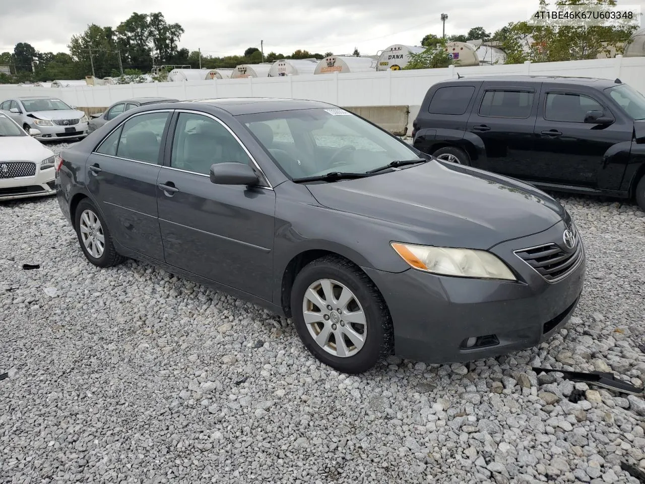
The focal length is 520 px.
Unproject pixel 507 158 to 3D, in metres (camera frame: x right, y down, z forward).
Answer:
(2.75, -1.24, 7.64)

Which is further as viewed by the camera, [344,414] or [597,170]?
[597,170]

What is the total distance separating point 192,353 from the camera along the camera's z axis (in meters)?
3.70

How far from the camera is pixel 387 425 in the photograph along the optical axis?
9.43 ft

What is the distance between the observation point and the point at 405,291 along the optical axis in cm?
284

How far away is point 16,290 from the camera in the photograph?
16.0 ft

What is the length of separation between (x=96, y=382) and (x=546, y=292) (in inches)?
112

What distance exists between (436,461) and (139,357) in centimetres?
216

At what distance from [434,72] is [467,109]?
12491 mm

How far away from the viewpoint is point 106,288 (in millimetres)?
4867

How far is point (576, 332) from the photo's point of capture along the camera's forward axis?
3789 mm

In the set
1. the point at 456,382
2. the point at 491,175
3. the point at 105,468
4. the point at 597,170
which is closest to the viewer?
the point at 105,468

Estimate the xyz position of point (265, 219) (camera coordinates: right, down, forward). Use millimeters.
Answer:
(-379, -149, 3420)

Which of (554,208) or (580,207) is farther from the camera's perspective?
(580,207)

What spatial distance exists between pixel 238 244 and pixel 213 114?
108 cm

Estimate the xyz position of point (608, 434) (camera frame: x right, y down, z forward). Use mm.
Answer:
(1512, 1019, 2725)

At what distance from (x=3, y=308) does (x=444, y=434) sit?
387 centimetres

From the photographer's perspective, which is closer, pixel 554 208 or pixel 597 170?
pixel 554 208

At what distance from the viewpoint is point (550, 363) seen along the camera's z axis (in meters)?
3.41

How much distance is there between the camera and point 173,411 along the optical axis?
3.04 m

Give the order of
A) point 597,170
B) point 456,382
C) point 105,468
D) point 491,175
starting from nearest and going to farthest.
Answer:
point 105,468 → point 456,382 → point 491,175 → point 597,170

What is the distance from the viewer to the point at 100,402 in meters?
3.13

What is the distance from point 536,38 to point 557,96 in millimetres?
25185
